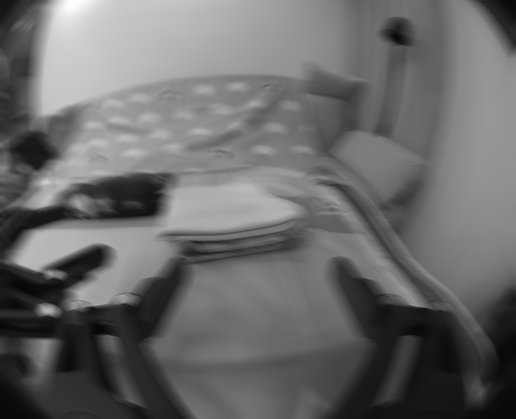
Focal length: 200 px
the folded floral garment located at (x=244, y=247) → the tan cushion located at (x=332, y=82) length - 124.9cm
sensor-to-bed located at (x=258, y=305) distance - 23.0cm
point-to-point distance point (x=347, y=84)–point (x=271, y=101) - 56.0cm
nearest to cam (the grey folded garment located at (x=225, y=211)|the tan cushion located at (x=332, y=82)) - the grey folded garment
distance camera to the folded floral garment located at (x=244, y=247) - 29.3cm
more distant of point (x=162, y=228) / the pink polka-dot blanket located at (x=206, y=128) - the pink polka-dot blanket located at (x=206, y=128)
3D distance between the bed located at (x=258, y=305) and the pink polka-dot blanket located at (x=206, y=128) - 89.9cm
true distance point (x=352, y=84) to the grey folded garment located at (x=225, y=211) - 129.5cm
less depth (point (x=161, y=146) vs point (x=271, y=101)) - point (x=161, y=146)
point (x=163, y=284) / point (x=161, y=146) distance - 86.6cm
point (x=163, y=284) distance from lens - 8.3cm
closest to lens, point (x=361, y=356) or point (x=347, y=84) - point (x=361, y=356)
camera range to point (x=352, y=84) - 105.4cm
